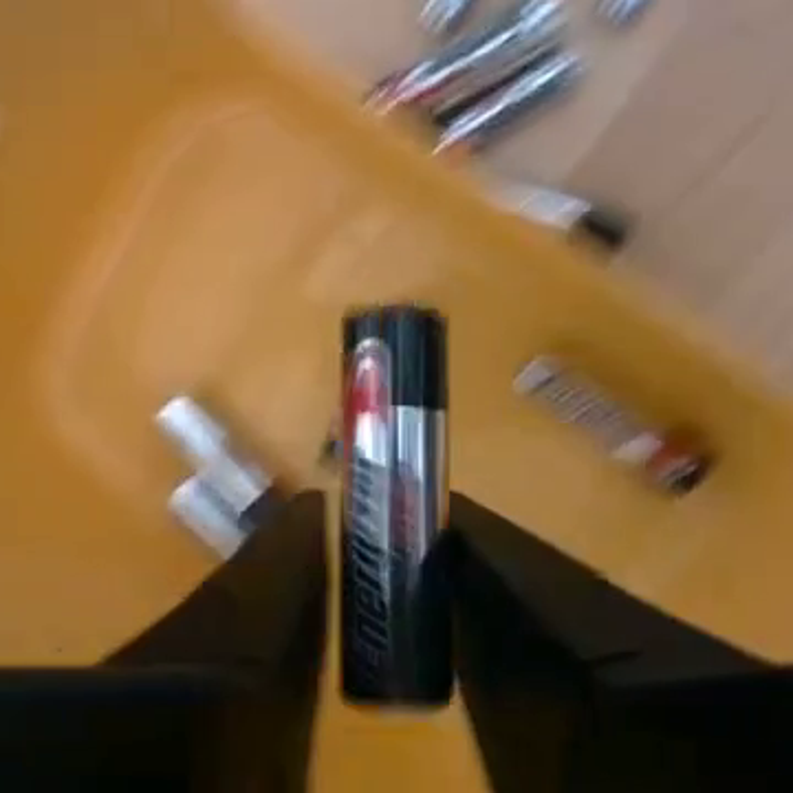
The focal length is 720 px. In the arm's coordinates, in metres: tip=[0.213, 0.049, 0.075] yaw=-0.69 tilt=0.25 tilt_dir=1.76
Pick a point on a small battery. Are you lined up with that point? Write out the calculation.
Small battery: pixel (664, 452)
Going straight down, the gripper lands at: (380, 528)
Error right in the image ~ 0.065 m
Error up in the image ~ -0.008 m (measured parallel to the ground, though from here the point appears above the landing spot)
Image right, in the arm's axes = (cos(yaw), sin(yaw)) = (cos(-0.69), sin(-0.69)) = (0.771, -0.637)
Image up, in the arm's axes = (-sin(yaw), cos(yaw)) = (0.637, 0.771)
Move = error right * image right + error up * image up = 0.065 * (0.771, -0.637) + (-0.008) * (0.637, 0.771) = (0.045, -0.048) m
New position = tip + move = (0.213, 0.049) + (0.045, -0.048) = (0.258, 0.001) m
Distance to move = sqrt(0.045**2 + (-0.048)**2) = 0.066 m
Lined up (within 0.02 m)? 0.066 >= 0.02, so no
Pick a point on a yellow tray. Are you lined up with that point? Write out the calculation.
Yellow tray: pixel (199, 208)
Going straight down, the gripper lands at: (380, 528)
Error right in the image ~ -0.060 m
Error up in the image ~ 0.055 m
Image right, in the arm's axes = (cos(yaw), sin(yaw)) = (cos(-0.69), sin(-0.69)) = (0.771, -0.637)
Image up, in the arm's axes = (-sin(yaw), cos(yaw)) = (0.637, 0.771)
Move = error right * image right + error up * image up = -0.060 * (0.771, -0.637) + 0.055 * (0.637, 0.771) = (-0.011, 0.081) m
New position = tip + move = (0.213, 0.049) + (-0.011, 0.081) = (0.202, 0.130) m
Distance to move = sqrt((-0.011)**2 + 0.081**2) = 0.082 m
Lined up (within 0.02 m)? 0.082 >= 0.02, so no
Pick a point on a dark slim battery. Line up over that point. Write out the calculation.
Dark slim battery: pixel (399, 672)
Going straight down, the gripper lands at: (380, 528)
Error right in the image ~ 0.006 m
Error up in the image ~ -0.008 m
Image right, in the arm's axes = (cos(yaw), sin(yaw)) = (cos(-0.69), sin(-0.69)) = (0.771, -0.637)
Image up, in the arm's axes = (-sin(yaw), cos(yaw)) = (0.637, 0.771)
Move = error right * image right + error up * image up = 0.006 * (0.771, -0.637) + (-0.008) * (0.637, 0.771) = (0.000, -0.010) m
New position = tip + move = (0.213, 0.049) + (0.000, -0.010) = (0.213, 0.039) m
Distance to move = sqrt(0.000**2 + (-0.010)**2) = 0.010 m
Lined up before the move (within 0.02 m)? 0.010 < 0.02, so yes
